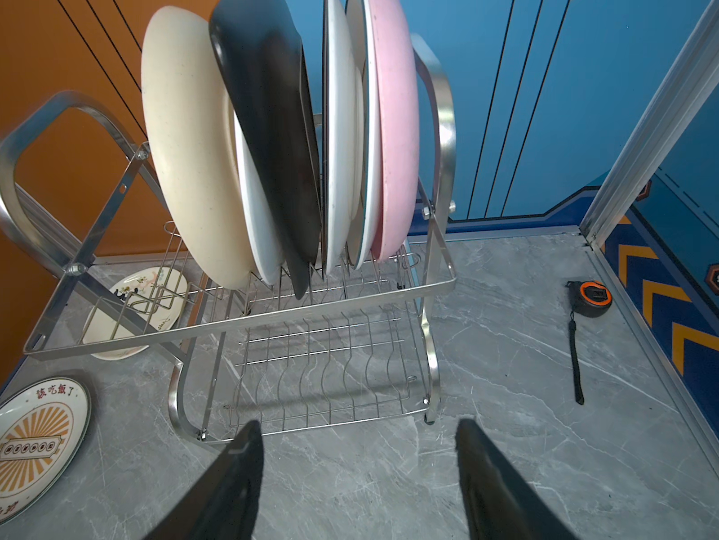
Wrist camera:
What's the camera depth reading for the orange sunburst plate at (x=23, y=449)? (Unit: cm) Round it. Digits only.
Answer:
49
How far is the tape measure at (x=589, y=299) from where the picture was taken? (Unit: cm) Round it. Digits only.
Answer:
51
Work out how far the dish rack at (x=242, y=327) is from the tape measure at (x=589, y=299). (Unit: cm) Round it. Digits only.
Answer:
55
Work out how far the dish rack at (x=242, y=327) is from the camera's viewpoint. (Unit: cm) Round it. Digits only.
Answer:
21
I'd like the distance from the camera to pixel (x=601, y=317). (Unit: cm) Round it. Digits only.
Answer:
52
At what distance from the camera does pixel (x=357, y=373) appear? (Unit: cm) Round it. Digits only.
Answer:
51
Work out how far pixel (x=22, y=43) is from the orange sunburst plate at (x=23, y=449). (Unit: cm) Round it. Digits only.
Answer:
58
